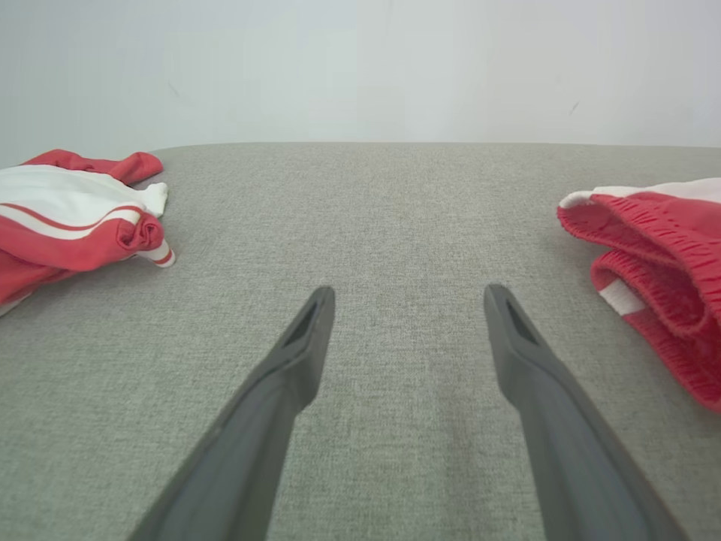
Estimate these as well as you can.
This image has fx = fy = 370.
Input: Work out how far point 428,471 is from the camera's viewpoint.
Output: around 0.137 meters
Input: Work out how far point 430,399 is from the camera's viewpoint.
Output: around 0.158 meters
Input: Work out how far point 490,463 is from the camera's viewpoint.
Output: around 0.136 meters
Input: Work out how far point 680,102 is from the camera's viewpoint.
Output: around 0.496 meters
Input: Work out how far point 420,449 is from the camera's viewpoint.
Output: around 0.143 meters
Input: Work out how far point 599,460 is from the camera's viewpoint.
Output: around 0.055 meters
